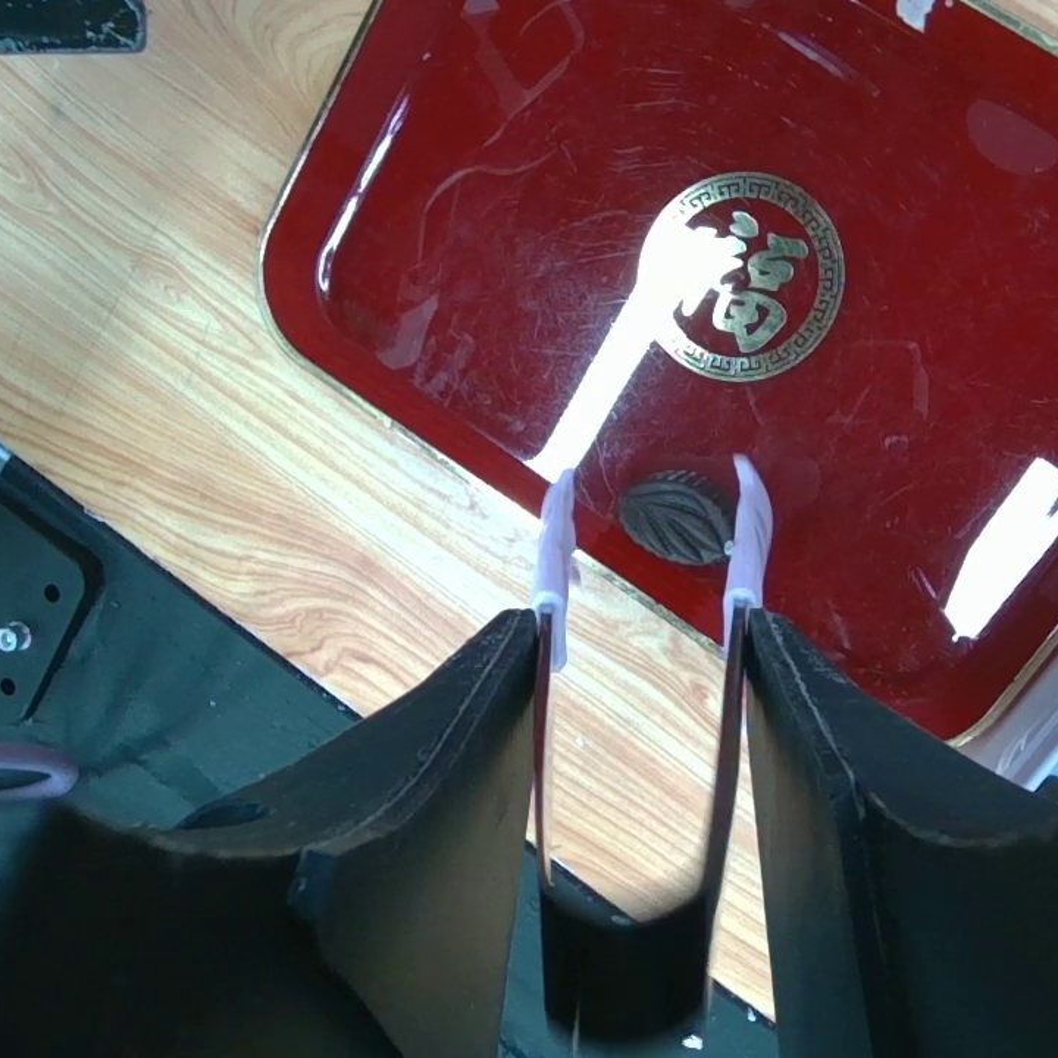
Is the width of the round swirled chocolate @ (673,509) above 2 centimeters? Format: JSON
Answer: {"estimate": true}
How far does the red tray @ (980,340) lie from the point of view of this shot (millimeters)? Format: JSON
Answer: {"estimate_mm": 246}
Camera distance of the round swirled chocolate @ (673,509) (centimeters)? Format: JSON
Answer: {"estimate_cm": 25.4}
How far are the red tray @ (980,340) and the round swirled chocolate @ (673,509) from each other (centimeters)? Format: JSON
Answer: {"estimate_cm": 9.1}
